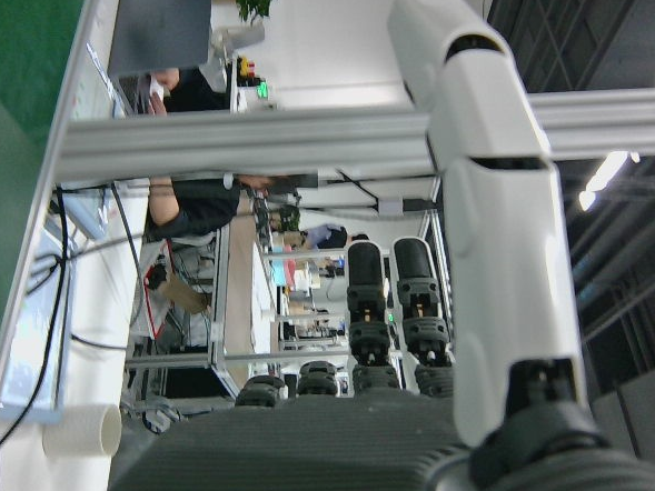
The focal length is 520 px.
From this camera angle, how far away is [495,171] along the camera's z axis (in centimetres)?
8.7

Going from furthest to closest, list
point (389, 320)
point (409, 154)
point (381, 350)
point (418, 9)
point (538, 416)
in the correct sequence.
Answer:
point (409, 154) > point (389, 320) > point (381, 350) > point (418, 9) > point (538, 416)

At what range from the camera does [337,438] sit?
8.8 centimetres

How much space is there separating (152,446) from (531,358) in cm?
6.3

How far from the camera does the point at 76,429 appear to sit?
802 mm

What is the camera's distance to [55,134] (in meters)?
0.354

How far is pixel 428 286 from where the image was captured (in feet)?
0.723

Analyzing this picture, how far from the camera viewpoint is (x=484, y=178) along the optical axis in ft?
0.286

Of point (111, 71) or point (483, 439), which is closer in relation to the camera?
point (483, 439)

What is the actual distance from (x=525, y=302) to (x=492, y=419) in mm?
18

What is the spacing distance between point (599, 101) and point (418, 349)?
0.439 m

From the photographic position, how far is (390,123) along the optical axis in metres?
0.504

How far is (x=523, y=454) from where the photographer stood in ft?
0.228

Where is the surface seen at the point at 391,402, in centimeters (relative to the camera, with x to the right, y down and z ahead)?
(1.3, 3.1, 10.2)

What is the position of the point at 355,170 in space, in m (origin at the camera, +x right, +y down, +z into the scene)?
(0.027, -0.073, 0.508)

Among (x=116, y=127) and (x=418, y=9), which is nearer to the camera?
(x=418, y=9)

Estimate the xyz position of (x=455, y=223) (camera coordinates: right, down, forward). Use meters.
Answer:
(0.022, -0.004, 0.090)

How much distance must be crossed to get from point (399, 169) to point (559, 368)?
17.59 inches

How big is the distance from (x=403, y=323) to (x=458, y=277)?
4.90 inches

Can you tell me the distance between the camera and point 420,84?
11.4 cm

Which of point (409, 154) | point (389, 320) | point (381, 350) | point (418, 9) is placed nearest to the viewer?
point (418, 9)

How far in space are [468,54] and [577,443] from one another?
2.86 inches
